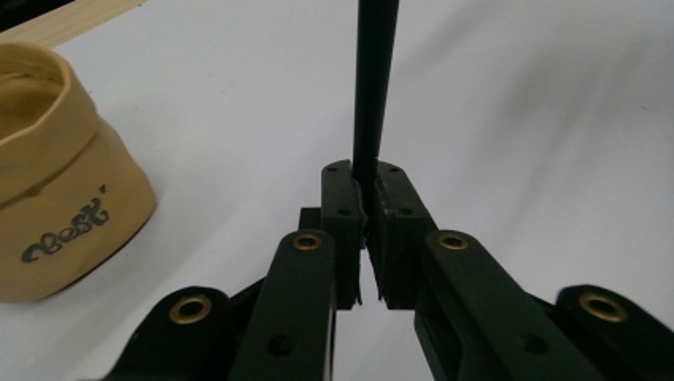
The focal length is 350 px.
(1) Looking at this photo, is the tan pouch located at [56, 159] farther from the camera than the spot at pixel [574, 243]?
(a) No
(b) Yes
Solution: (a) No
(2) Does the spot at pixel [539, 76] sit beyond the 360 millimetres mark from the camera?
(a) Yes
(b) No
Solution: (b) No
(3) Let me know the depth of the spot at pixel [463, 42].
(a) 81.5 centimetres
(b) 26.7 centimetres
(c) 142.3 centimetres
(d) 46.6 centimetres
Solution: (b) 26.7 centimetres
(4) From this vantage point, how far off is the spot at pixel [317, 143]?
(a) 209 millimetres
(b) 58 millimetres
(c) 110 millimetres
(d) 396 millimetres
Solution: (a) 209 millimetres
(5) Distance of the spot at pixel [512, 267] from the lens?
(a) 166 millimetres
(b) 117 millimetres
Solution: (a) 166 millimetres
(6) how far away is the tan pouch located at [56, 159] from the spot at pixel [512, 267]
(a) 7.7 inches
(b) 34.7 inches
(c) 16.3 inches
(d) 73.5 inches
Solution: (a) 7.7 inches
